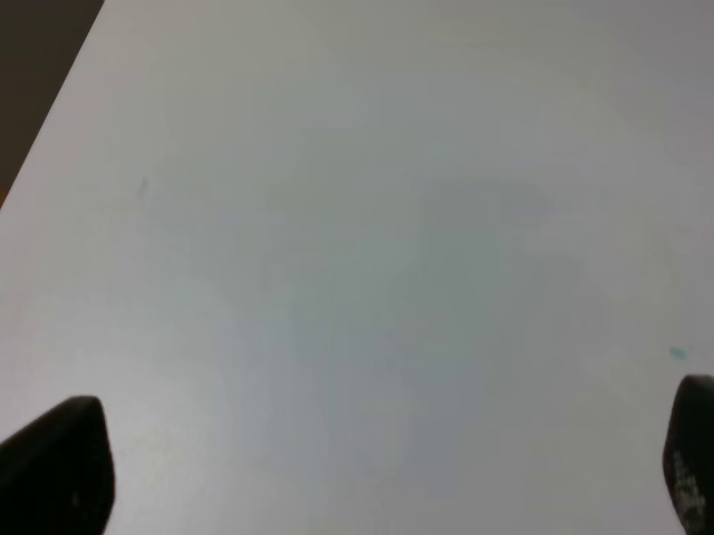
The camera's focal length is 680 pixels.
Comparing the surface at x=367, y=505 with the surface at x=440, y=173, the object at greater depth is the surface at x=440, y=173.
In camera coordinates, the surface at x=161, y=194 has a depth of 0.412 m.
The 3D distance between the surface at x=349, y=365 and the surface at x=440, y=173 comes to 0.143 m.
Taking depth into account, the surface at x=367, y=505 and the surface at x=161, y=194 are 0.218 m apart.
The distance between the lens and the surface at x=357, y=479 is 0.328 m.
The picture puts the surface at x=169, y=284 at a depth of 0.380 m.
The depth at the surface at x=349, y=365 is 0.359 m.
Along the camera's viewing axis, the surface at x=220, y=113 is 0.449 m out.
